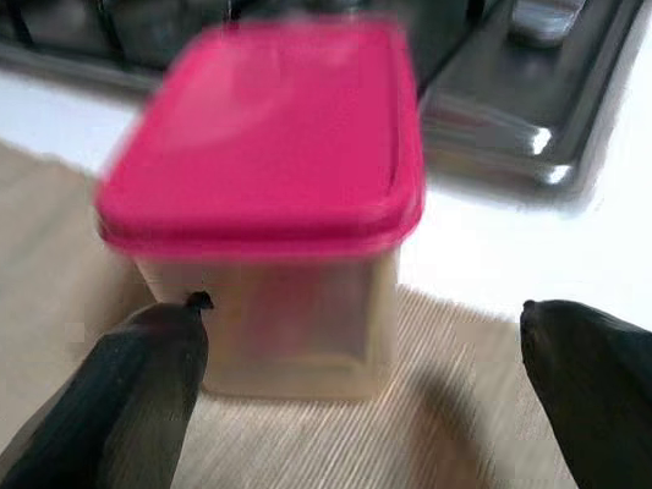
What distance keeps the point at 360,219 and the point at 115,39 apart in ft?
0.876

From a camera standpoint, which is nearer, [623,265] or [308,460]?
[308,460]

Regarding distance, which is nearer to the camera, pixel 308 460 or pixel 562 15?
pixel 308 460

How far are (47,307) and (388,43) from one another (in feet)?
0.452

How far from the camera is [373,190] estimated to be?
0.093 meters

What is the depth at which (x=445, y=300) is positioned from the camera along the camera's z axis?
0.514 feet

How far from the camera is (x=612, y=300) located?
15.3cm

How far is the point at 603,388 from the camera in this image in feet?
0.233

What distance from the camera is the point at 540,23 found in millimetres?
231

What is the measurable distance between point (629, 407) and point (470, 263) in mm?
104

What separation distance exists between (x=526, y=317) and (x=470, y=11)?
24.1cm

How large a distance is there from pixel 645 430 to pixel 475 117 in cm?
16.2

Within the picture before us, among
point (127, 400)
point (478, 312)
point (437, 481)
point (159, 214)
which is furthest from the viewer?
point (478, 312)

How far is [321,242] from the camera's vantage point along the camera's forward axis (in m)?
0.092

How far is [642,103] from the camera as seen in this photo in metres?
0.229

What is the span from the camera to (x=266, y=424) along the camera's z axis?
12.8 centimetres

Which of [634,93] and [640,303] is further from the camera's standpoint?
[634,93]

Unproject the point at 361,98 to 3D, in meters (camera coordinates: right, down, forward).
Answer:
(0.008, -0.034, 0.119)

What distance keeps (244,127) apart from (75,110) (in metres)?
0.207

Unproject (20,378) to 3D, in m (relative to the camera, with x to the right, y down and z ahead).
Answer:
(-0.091, 0.040, 0.146)

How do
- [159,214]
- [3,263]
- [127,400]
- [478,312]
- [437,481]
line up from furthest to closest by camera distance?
[3,263] > [478,312] > [437,481] > [159,214] > [127,400]

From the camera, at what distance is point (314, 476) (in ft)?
0.386

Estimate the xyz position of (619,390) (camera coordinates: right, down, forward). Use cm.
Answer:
(4.0, 2.0, 6.7)
